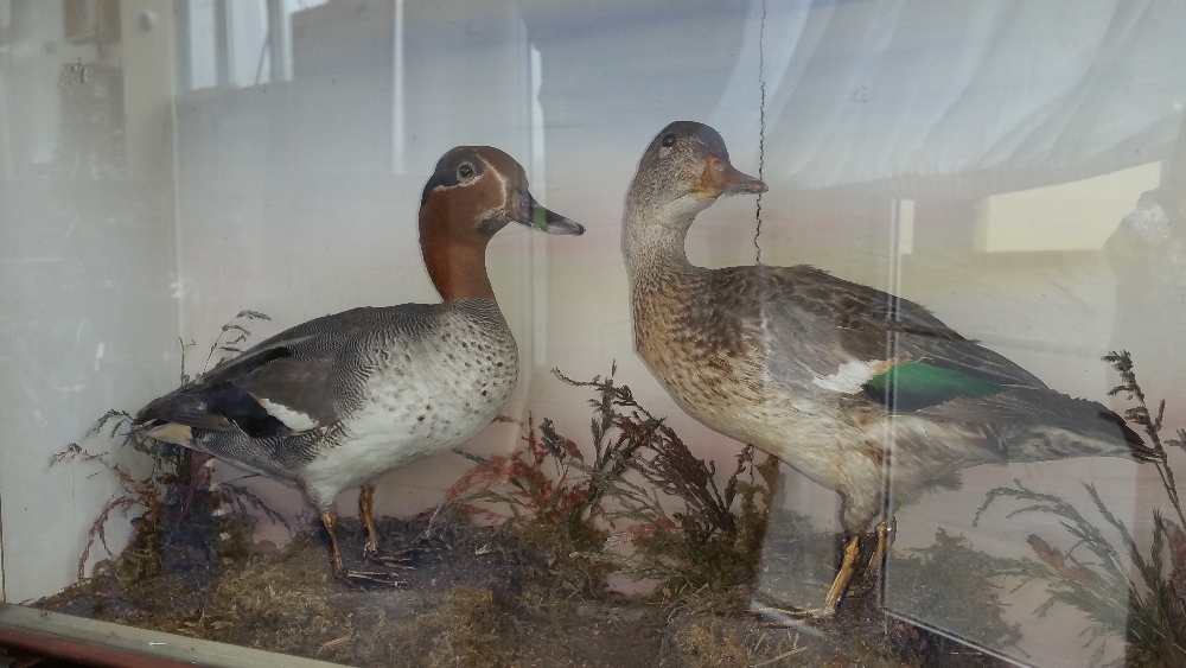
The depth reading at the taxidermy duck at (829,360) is 0.51 m.
